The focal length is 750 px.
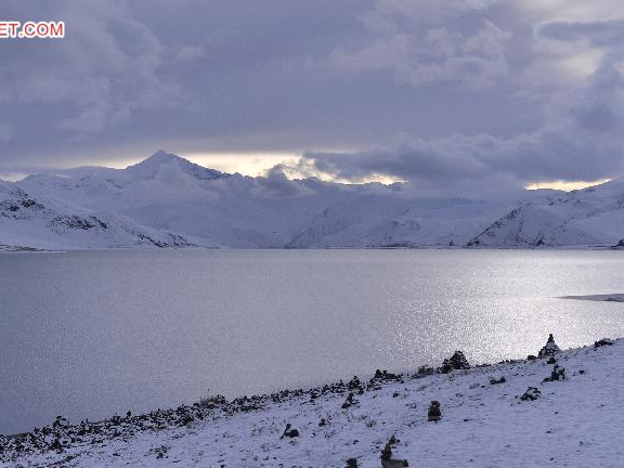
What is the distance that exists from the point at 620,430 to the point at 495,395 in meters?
7.87

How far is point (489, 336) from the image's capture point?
78301 mm

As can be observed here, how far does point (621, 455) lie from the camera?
68.9ft

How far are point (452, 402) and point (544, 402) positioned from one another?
162 inches

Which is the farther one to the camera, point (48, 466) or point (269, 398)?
point (269, 398)

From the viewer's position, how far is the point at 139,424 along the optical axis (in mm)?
38099

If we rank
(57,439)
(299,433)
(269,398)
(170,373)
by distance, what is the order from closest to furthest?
(299,433)
(57,439)
(269,398)
(170,373)

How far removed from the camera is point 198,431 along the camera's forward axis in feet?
110

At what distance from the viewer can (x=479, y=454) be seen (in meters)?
22.9

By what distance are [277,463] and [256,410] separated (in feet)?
43.0

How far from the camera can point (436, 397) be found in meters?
33.4

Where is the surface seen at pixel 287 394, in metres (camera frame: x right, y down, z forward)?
(-1.44, 9.55, 44.68)

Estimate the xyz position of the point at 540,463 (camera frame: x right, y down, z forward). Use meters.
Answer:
(6.46, 6.49, 21.36)

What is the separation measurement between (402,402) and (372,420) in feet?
12.1

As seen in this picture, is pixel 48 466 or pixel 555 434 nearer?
pixel 555 434

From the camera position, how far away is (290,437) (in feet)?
95.0

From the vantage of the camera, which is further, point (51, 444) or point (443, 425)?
point (51, 444)

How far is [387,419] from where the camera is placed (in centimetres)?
2968

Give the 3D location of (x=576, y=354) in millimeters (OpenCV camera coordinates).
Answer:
(13569, 6194, 38632)

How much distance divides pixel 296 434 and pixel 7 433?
66.6 ft

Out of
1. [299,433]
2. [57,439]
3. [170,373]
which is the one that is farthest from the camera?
[170,373]

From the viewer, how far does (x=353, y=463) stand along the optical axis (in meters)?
22.9

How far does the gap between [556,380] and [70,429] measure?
23.6 metres
